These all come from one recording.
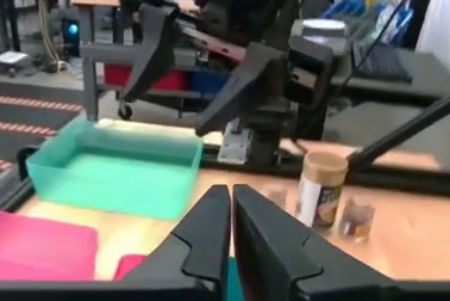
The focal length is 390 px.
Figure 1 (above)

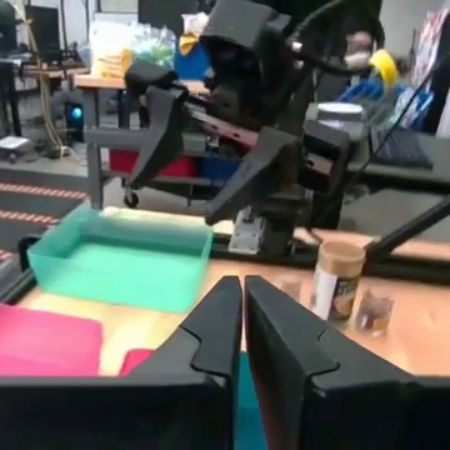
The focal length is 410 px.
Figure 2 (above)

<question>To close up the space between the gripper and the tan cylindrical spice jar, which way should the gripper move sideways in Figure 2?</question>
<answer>right</answer>
